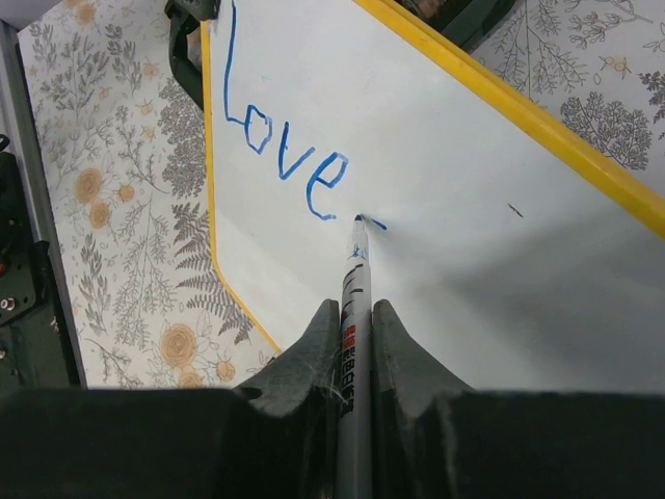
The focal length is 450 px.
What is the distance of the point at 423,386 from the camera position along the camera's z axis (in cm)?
7.6

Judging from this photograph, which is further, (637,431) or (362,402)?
(362,402)

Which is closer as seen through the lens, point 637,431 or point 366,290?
point 637,431

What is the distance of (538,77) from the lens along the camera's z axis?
347 millimetres

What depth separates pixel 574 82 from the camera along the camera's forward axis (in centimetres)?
33.7

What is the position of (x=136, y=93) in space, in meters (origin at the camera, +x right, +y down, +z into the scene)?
(-0.213, -0.171, 0.503)

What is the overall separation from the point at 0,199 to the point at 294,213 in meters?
0.47

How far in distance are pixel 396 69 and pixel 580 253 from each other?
80mm

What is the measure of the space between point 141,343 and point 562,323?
40.6 cm

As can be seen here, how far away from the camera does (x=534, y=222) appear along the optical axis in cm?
12.8

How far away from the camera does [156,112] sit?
0.49 m

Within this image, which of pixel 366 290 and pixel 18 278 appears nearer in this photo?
pixel 366 290

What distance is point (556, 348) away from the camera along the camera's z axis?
0.14 m

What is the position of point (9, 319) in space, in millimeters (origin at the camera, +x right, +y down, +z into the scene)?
(-346, 76, 499)

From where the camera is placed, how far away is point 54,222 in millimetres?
526

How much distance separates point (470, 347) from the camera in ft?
0.57

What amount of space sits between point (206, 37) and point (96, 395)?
0.23 meters

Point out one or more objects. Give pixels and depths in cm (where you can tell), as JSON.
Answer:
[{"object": "whiteboard", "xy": [497, 208], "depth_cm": 13.6}, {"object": "marker", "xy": [355, 259]}]
